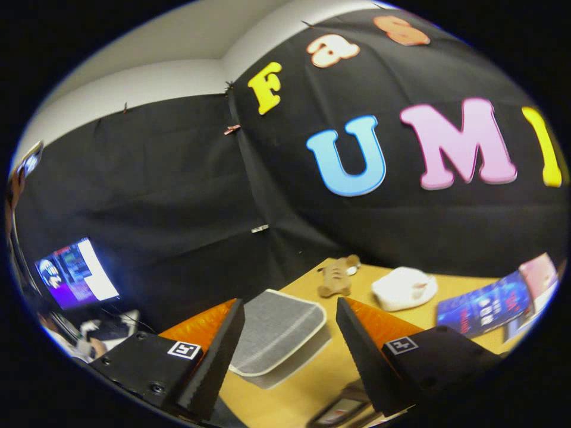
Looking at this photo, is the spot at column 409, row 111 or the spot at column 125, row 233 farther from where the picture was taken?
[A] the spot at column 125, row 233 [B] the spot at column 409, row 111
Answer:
[A]
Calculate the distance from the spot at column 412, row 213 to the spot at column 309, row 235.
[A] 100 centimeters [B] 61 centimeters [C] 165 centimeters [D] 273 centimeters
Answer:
[B]
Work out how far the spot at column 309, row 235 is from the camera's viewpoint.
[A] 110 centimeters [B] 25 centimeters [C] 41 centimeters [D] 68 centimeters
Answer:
[A]
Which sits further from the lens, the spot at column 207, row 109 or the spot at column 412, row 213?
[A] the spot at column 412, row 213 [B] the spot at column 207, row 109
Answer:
[B]
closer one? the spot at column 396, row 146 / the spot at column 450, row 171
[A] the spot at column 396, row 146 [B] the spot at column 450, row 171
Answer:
[B]
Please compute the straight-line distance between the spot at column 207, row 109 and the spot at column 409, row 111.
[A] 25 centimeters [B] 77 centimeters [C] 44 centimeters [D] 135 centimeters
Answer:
[D]
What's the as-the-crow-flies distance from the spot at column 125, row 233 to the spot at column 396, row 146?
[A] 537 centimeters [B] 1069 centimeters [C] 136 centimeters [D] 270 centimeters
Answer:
[C]
